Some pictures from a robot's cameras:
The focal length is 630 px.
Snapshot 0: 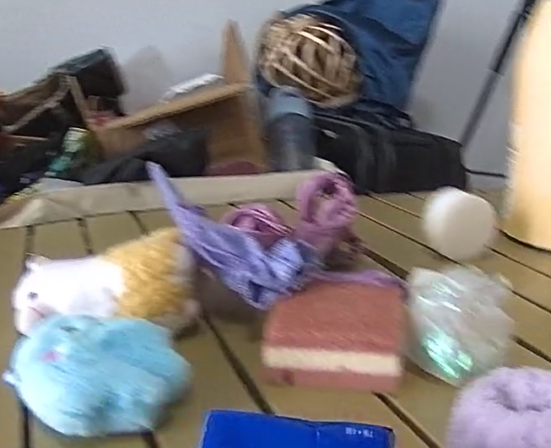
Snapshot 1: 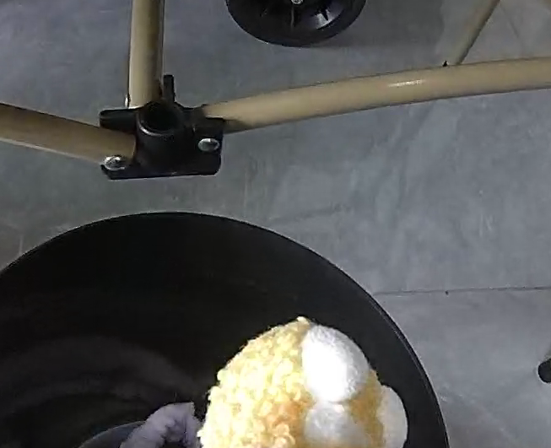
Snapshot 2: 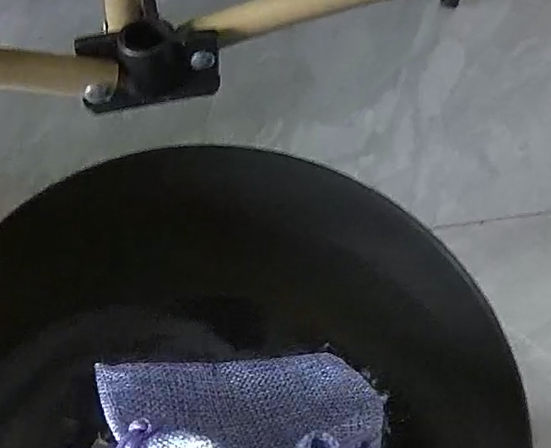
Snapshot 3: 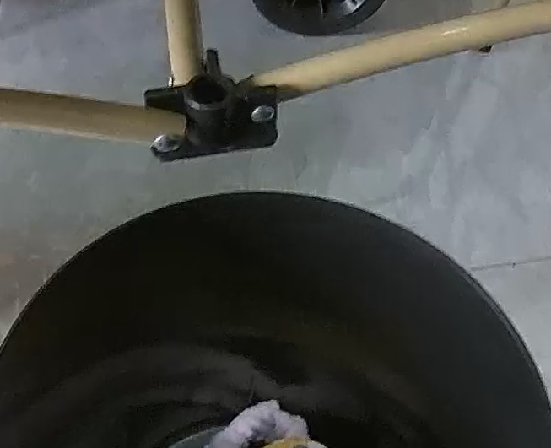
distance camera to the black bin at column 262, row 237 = 284 millimetres.
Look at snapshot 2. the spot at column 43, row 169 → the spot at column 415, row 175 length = 354 millimetres.
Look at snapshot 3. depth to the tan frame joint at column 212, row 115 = 230 millimetres.
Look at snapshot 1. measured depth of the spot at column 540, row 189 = 752 millimetres.
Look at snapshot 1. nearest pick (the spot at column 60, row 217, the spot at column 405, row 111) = The spot at column 60, row 217.
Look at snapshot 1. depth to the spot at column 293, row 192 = 654 millimetres.
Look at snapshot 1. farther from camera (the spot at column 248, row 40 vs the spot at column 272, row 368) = The spot at column 248, row 40.
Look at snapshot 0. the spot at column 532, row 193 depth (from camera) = 584 millimetres.
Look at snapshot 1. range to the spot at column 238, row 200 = 633 millimetres.
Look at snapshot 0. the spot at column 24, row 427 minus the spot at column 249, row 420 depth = 131 millimetres.
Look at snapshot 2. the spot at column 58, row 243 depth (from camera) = 230 millimetres.
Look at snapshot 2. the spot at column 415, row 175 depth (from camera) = 609 millimetres.
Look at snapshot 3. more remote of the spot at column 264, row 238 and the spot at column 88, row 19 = The spot at column 88, row 19.
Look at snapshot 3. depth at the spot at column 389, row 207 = 622 millimetres.
